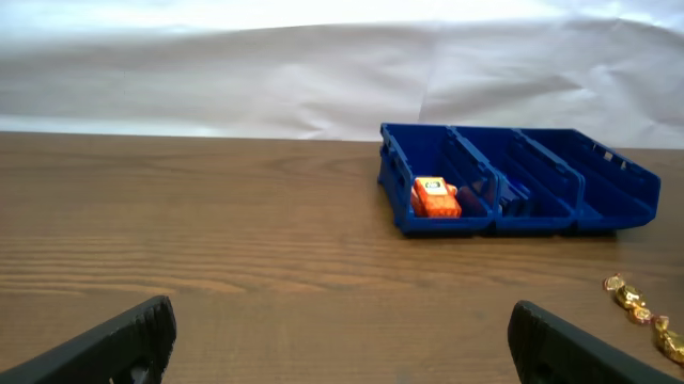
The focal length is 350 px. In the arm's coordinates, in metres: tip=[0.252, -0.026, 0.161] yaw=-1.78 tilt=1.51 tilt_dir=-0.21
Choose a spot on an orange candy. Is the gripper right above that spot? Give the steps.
Orange candy: pixel (435, 197)
Spot straight below the gripper: below the picture
Error right in the picture ~ 0.105 m
Error up in the picture ~ 0.278 m
Picture right, in the arm's axes = (cos(yaw), sin(yaw)) = (cos(-1.78), sin(-1.78)) = (-0.208, -0.978)
Picture up, in the arm's axes = (-sin(yaw), cos(yaw)) = (0.978, -0.208)
Move = error right * picture right + error up * picture up = 0.105 * (-0.208, -0.978) + 0.278 * (0.978, -0.208) = (0.250, -0.161) m
New position = tip + move = (0.252, -0.026) + (0.250, -0.161) = (0.502, -0.187) m
Distance to move = sqrt(0.250**2 + (-0.161)**2) = 0.297 m
Lined up (within 0.02 m)? 0.297 >= 0.02, so no
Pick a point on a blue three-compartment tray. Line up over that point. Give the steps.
Blue three-compartment tray: pixel (398, 191)
Spot straight below the gripper: below the picture
Error right in the picture ~ 0.064 m
Error up in the picture ~ 0.291 m
Picture right, in the arm's axes = (cos(yaw), sin(yaw)) = (cos(-1.78), sin(-1.78)) = (-0.208, -0.978)
Picture up, in the arm's axes = (-sin(yaw), cos(yaw)) = (0.978, -0.208)
Move = error right * picture right + error up * picture up = 0.064 * (-0.208, -0.978) + 0.291 * (0.978, -0.208) = (0.271, -0.123) m
New position = tip + move = (0.252, -0.026) + (0.271, -0.123) = (0.523, -0.149) m
Distance to move = sqrt(0.271**2 + (-0.123)**2) = 0.298 m
Lined up before moving (within 0.02 m)? 0.298 >= 0.02, so no
